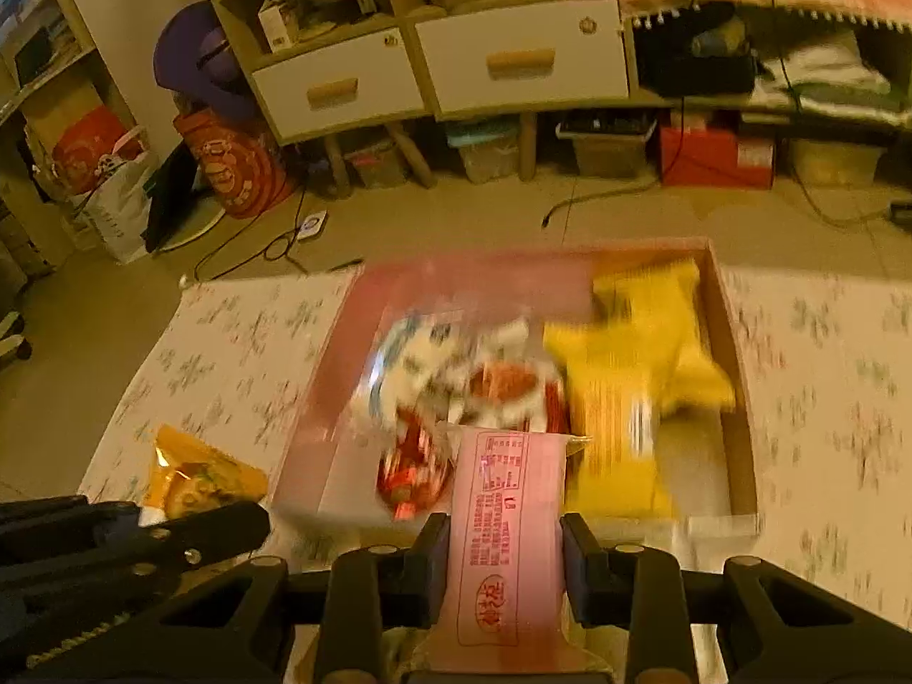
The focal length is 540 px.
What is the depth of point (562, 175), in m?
1.07
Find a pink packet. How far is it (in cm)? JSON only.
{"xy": [498, 623], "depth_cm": 12.1}
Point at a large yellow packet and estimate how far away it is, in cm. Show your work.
Position in the image: (617, 367)
Edges: (611, 324), (611, 516)
Size in the image = 516 − 324 = 192 px
Actual size ≈ 9.6 cm
Depth = focal length × actual size / size in the image = 540 × 9.6 / 192 = 27.0 cm
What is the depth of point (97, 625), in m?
0.09
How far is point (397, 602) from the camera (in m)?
0.09
